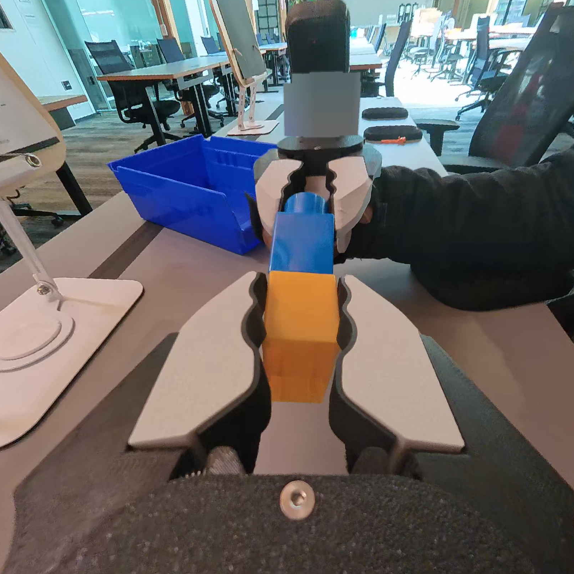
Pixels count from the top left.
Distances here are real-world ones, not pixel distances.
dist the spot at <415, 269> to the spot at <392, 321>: 0.318 m
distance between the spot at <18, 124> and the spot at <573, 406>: 0.585 m
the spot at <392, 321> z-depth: 0.096 m
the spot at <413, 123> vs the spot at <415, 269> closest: the spot at <415, 269>
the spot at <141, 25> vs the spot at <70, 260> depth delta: 4.786 m
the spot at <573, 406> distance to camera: 0.228 m
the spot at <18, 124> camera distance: 0.316 m
